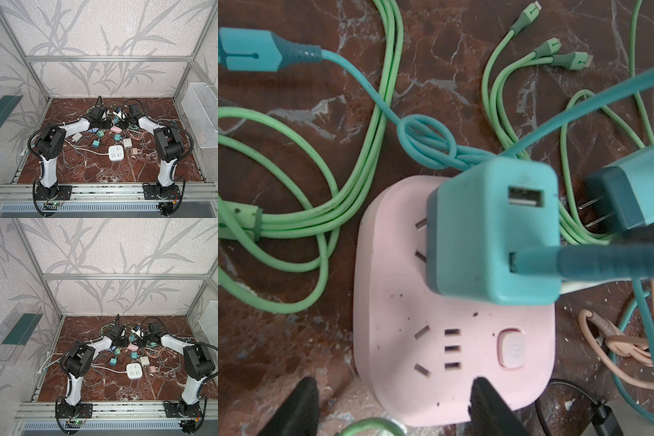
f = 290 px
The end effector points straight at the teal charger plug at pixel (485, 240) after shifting 2.6 centimetres right and 4.9 centimetres up.
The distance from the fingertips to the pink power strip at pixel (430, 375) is 2.9 centimetres.
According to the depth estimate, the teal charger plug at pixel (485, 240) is 8.1 centimetres from the camera.
